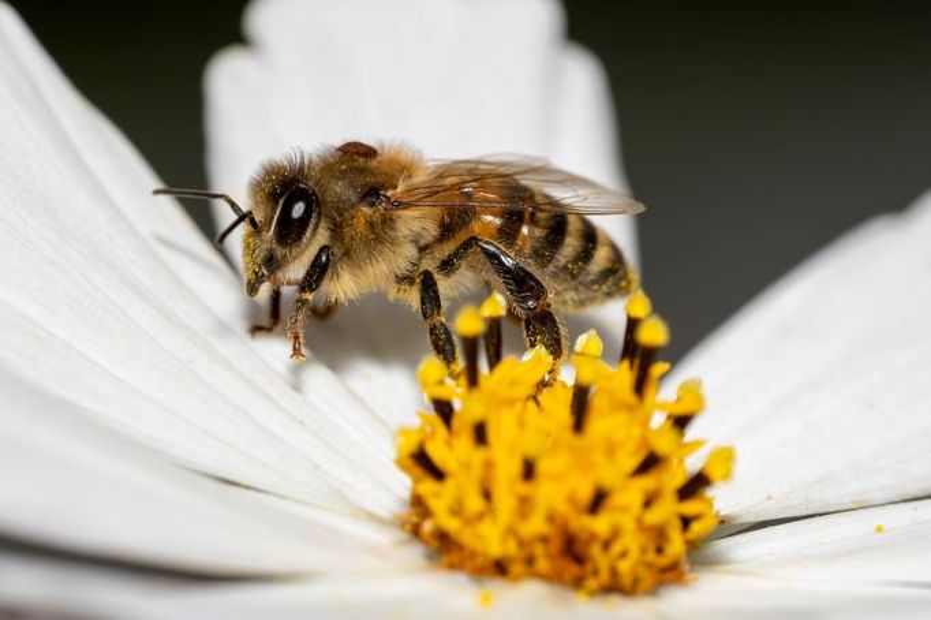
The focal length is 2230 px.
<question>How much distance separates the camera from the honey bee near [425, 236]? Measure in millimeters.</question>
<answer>68 mm</answer>
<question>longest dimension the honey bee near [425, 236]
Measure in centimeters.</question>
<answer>1.4 cm</answer>
